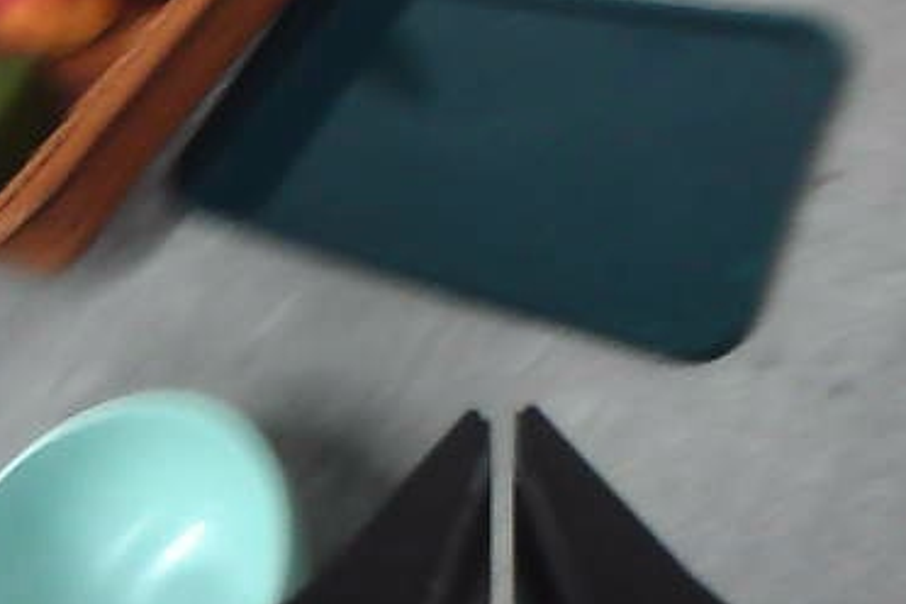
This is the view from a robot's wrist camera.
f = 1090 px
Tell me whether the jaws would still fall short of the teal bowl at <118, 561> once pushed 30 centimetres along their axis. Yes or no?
no
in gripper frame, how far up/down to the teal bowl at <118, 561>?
18.8 centimetres down
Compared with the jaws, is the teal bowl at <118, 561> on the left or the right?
left
